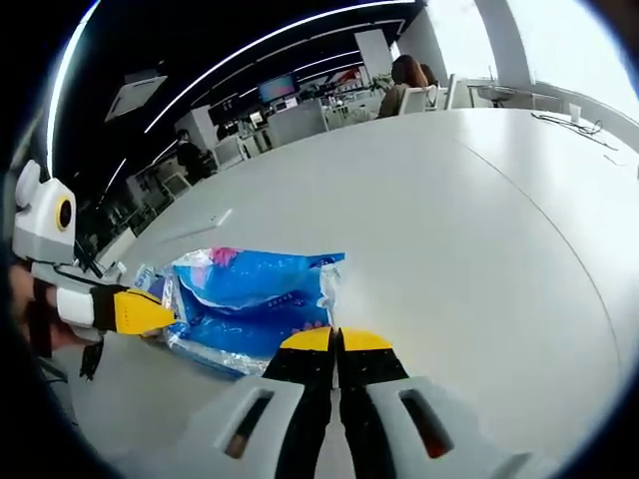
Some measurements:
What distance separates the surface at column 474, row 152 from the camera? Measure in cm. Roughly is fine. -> Approximately 29 cm.
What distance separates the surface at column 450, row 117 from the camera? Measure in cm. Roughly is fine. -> Approximately 55 cm.
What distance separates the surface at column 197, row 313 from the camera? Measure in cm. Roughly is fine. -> Approximately 14 cm.
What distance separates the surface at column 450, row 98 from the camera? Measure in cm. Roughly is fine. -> Approximately 62 cm.
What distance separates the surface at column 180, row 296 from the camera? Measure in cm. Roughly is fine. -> Approximately 15 cm.
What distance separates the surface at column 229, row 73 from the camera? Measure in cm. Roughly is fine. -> Approximately 376 cm.
